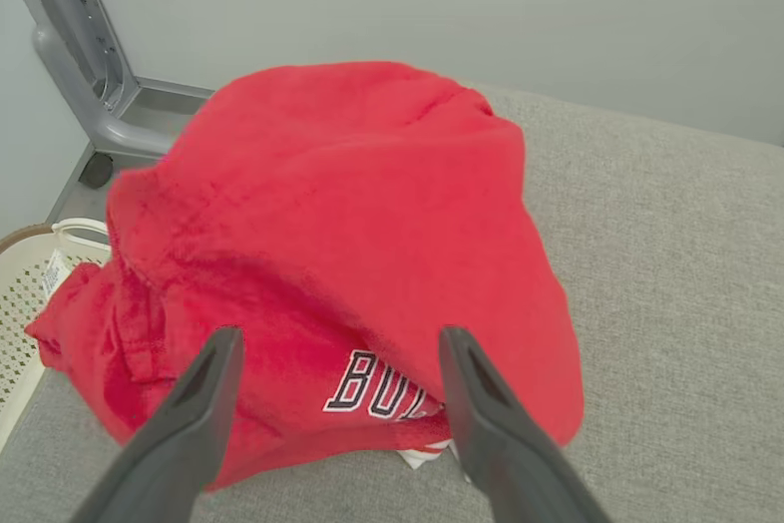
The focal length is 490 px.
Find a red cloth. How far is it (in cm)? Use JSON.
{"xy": [324, 227], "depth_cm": 16.0}
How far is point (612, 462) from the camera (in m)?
0.225
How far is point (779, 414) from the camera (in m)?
0.232
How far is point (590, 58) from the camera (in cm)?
57.3
